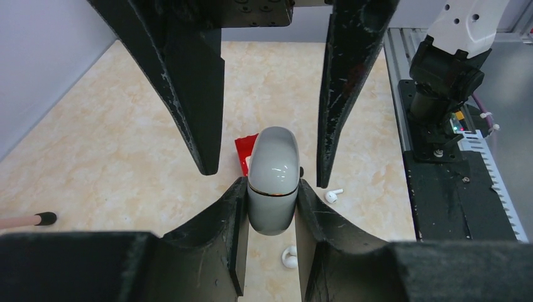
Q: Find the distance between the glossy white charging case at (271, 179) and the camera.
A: ~11.0 centimetres
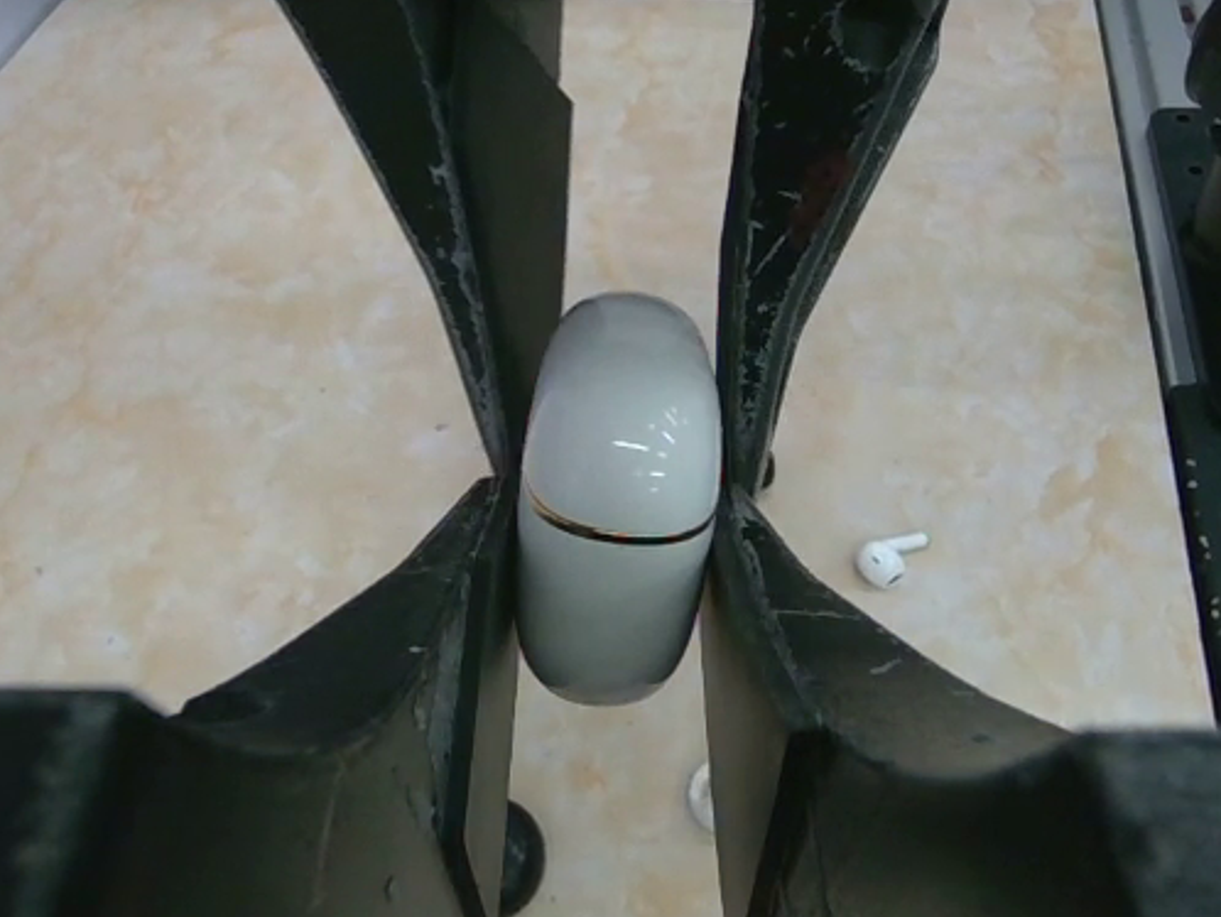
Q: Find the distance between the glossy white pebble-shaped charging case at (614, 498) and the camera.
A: ~11.0 centimetres
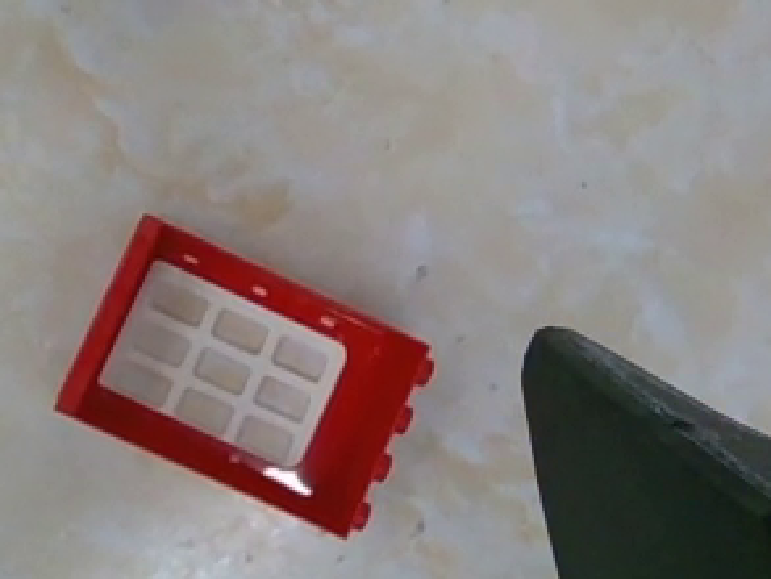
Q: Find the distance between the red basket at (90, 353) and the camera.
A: ~34.0 centimetres
